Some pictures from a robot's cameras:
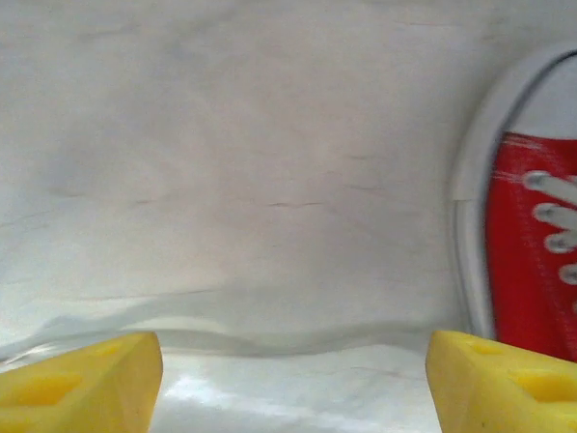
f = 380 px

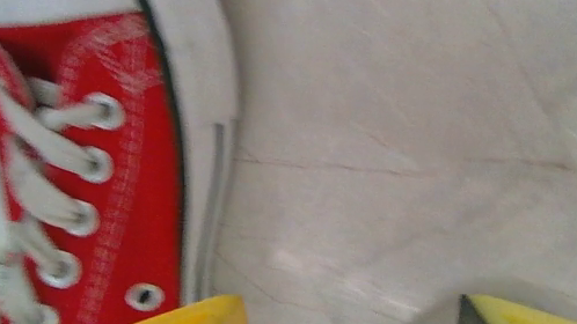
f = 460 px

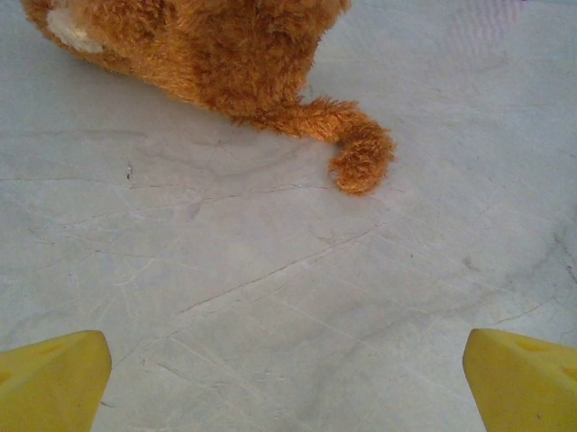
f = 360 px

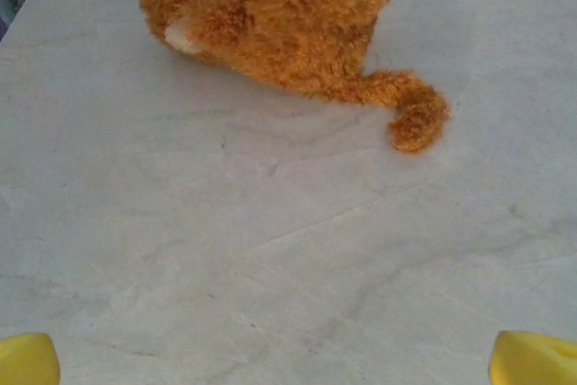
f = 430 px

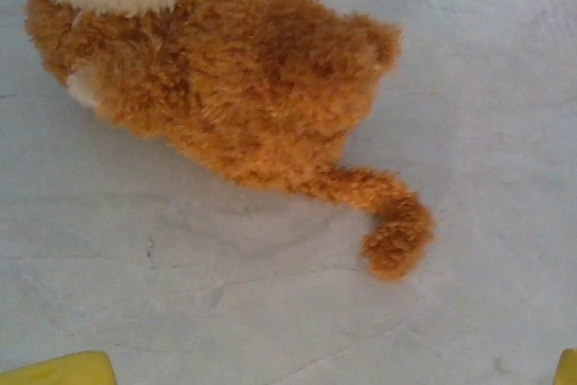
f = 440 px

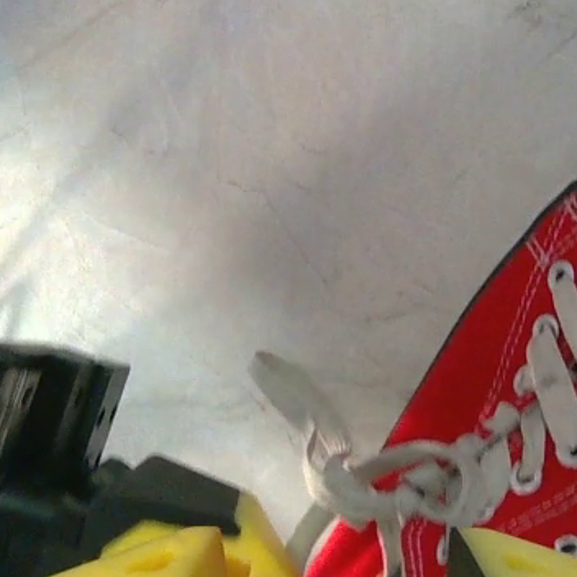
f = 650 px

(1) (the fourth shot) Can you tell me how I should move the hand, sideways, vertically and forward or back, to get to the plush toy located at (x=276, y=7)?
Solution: Right 0.1 inches, up 2.4 inches, forward 8.1 inches
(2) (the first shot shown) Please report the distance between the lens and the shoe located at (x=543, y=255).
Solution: 7.2 inches
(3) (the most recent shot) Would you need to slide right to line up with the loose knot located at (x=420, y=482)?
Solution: Yes
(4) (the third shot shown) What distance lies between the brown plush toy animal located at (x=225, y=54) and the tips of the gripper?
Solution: 5.2 inches
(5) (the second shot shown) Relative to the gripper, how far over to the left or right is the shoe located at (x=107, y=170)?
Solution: Left 2.7 inches
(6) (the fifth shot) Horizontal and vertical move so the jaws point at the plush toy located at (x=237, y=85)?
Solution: Left 1.5 inches, up 1.5 inches
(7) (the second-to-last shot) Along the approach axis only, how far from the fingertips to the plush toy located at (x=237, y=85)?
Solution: 4.6 inches
